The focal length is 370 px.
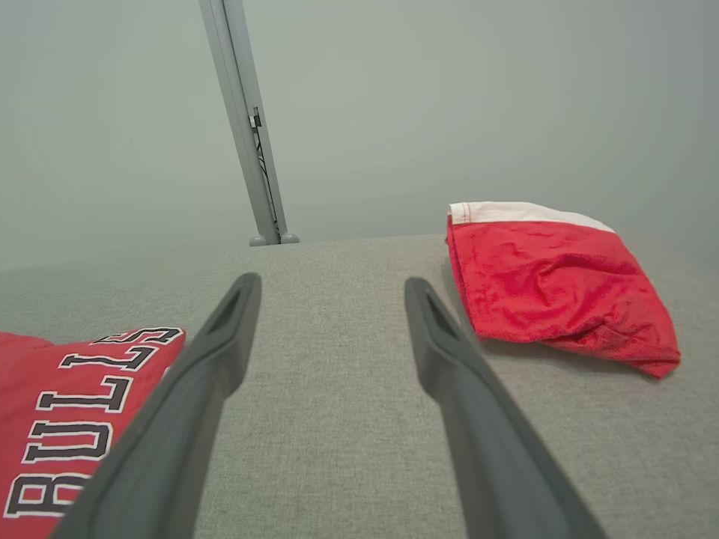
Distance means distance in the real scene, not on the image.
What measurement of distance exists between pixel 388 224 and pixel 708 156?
1.901ft

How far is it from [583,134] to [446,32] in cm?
29.6

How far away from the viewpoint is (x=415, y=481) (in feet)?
0.69

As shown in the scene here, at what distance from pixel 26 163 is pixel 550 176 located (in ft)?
3.48

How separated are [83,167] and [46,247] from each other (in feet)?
0.88

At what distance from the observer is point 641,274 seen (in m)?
0.31

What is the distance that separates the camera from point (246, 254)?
1.553ft

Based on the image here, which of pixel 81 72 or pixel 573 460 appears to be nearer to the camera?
pixel 573 460

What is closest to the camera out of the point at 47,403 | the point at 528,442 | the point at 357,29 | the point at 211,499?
the point at 528,442

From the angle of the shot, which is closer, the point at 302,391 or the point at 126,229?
the point at 302,391

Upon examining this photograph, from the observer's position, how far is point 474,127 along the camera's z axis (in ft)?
2.15

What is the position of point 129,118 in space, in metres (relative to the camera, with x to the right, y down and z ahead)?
(-0.437, -0.288, 0.659)

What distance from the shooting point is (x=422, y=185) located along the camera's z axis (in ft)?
2.35

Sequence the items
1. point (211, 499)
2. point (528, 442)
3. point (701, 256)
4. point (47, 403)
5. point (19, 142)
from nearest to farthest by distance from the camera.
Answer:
point (528, 442), point (211, 499), point (47, 403), point (19, 142), point (701, 256)

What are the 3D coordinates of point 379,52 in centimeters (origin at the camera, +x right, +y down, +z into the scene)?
(3.1, -35.5, 59.6)

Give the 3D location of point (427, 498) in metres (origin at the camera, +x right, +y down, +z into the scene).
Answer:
(0.037, 0.126, 0.204)

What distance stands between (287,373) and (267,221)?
54.8cm

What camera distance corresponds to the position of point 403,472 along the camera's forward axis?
0.707 feet

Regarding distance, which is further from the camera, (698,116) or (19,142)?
(19,142)

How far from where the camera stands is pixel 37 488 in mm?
193

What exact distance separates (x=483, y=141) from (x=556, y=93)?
0.435 ft

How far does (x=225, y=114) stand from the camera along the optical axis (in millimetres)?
653

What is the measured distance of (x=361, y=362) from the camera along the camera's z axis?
0.28 metres
